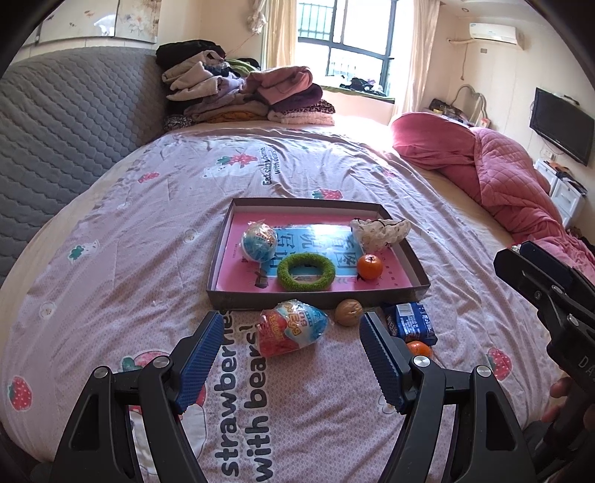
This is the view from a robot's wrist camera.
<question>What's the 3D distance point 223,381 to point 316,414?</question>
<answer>98 millimeters</answer>
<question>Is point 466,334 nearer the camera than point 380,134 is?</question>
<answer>Yes.</answer>
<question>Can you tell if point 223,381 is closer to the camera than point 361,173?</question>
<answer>Yes.</answer>
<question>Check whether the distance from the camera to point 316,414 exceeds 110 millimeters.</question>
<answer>Yes.</answer>
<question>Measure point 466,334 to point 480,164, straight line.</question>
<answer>Somewhere around 710 millimeters.</answer>
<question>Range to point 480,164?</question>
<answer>Close to 587 millimeters.</answer>
